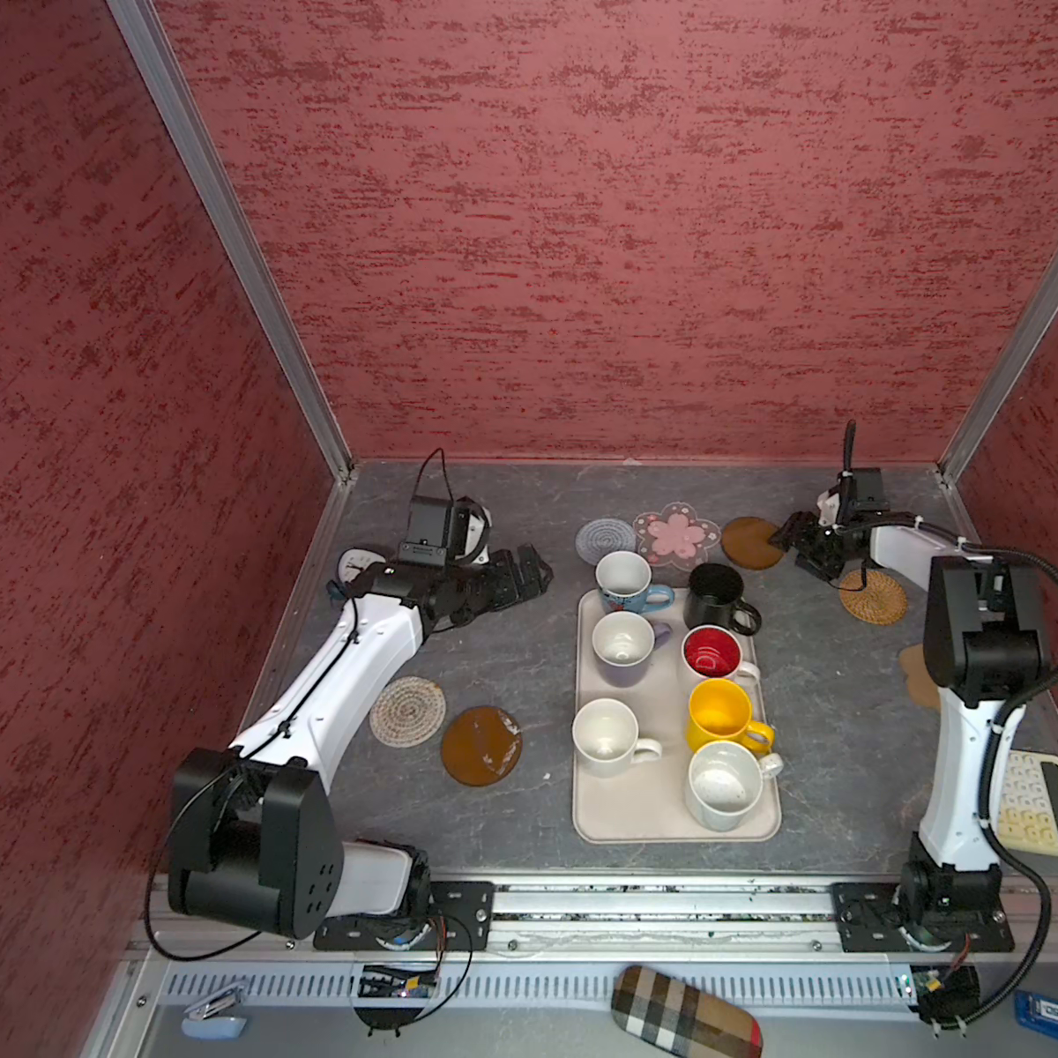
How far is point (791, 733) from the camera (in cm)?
90.6
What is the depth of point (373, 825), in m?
0.833
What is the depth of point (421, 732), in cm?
89.9
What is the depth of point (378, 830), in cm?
83.0
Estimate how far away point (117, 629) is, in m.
0.720
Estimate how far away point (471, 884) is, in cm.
77.8
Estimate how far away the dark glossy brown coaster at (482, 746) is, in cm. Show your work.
Real span ≈ 11.8 cm
Opposite edges: (440, 746), (524, 746)
Apparent span = 524 − 440 = 84 px
Focal length ≈ 640 px
Distance = focal length × real span / apparent span = 640 × 11.8 / 84 = 89.9 cm
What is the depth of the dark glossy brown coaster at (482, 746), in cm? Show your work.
Real span ≈ 10.9 cm
Opposite edges: (482, 705), (482, 786)
Apparent span = 786 − 705 = 81 px
Distance = focal length × real span / apparent span = 640 × 10.9 / 81 = 86.1 cm
